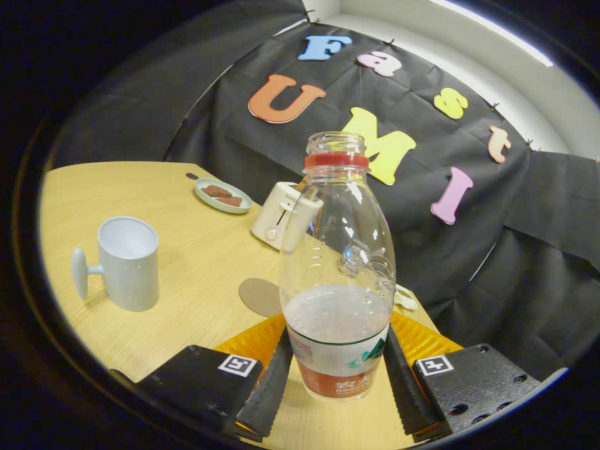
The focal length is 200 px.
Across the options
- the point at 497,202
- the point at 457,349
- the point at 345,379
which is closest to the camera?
the point at 457,349

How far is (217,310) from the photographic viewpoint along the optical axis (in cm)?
24.6

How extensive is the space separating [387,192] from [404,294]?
1.530 feet

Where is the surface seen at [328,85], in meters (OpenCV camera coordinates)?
(0.090, -0.747, 0.739)

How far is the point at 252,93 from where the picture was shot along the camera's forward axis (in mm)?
770

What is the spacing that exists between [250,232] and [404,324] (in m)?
0.483

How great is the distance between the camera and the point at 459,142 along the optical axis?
70.6 cm

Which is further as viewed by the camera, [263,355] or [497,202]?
[497,202]

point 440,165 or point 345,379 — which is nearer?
point 345,379

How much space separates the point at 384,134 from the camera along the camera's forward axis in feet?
2.460

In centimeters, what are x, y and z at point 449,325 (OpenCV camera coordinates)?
(74.4, 60.6, 72.0)

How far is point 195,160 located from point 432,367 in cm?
107.3

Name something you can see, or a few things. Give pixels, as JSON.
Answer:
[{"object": "cup", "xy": [127, 262]}]

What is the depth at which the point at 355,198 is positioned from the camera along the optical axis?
9.1 cm

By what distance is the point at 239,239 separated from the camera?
0.481 metres

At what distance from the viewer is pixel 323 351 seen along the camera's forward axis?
0.285 ft

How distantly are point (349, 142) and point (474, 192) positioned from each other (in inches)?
40.73

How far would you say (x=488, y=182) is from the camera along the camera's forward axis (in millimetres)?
696
